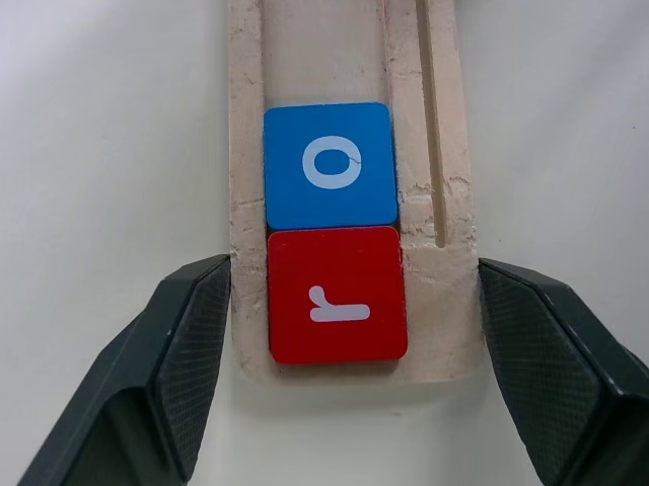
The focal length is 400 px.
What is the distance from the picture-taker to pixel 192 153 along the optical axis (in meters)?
0.131

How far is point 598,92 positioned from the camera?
11.8 centimetres

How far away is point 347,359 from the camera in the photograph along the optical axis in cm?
9.5

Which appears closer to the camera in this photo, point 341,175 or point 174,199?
point 341,175

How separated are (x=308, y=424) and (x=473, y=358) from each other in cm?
4.8

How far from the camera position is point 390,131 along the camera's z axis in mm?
108

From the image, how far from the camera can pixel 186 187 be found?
129mm

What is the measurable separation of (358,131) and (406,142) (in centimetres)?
1.4

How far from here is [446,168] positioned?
0.106 m

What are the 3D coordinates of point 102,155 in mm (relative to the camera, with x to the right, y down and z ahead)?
(-78, -32, 138)

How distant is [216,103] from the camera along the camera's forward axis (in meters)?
0.132

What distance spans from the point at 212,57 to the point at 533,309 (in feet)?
0.412

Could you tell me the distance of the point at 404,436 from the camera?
108mm

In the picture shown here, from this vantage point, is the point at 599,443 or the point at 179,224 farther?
the point at 179,224

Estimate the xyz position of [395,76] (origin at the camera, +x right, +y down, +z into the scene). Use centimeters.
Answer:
(2.0, -4.7, 11.0)

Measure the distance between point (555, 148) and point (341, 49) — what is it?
6.8 cm

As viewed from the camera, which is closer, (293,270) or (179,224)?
(293,270)
